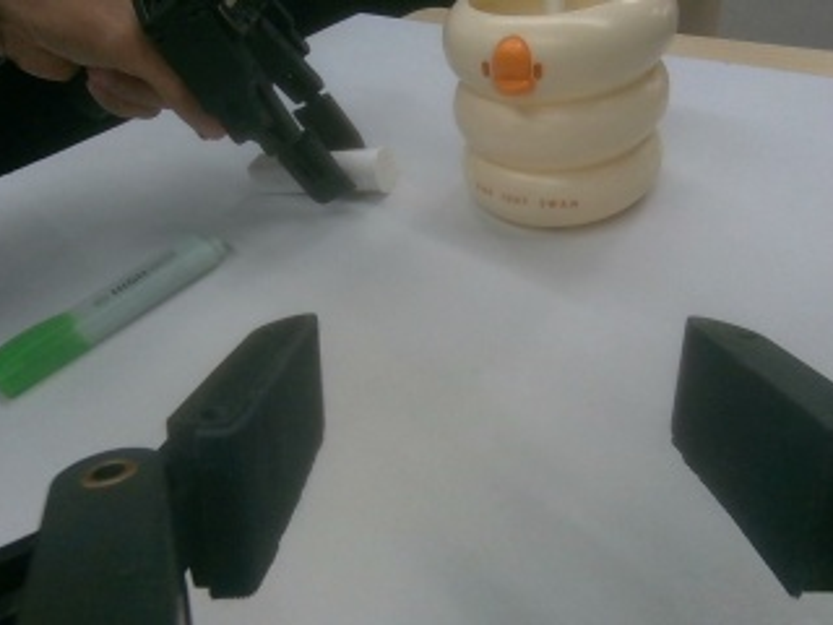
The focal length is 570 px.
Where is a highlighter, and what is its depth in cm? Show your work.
Pixel: (55, 342)
Edges: (96, 294), (119, 329)
Size in pixels = √((119 - 96)² + (329 - 294)²) = 42 px
Real size ≈ 2.1 cm
Depth = focal length · real size / size in pixels = 570 · 2.1 / 42 = 28.5 cm
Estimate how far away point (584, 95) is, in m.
0.234
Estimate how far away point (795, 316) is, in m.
0.222
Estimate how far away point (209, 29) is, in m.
0.244
